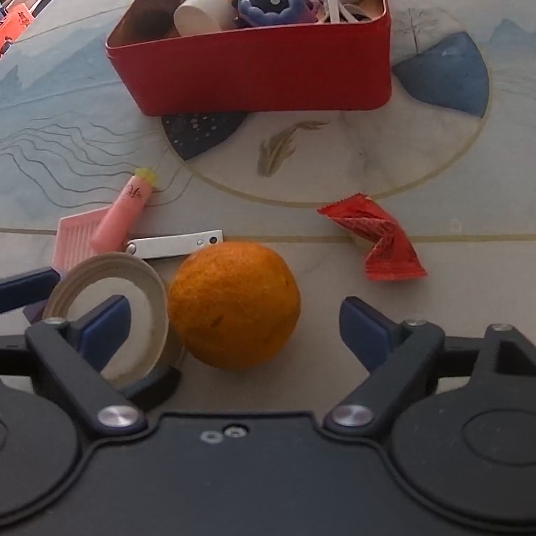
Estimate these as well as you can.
Operator: When the red tin box at 299,66 is the comparison point, does the orange at 234,301 sit farther from the camera or closer to it? Format: JSON
Robot: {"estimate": "closer"}
Operator: Is the orange at 234,301 narrow enough for the fingers, given they open to 3.6 inches? Format: JSON
Robot: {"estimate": true}
Operator: which way does the red tin box at 299,66 move in the image to get to the orange at 234,301, up or down? Format: JSON
Robot: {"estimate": "down"}
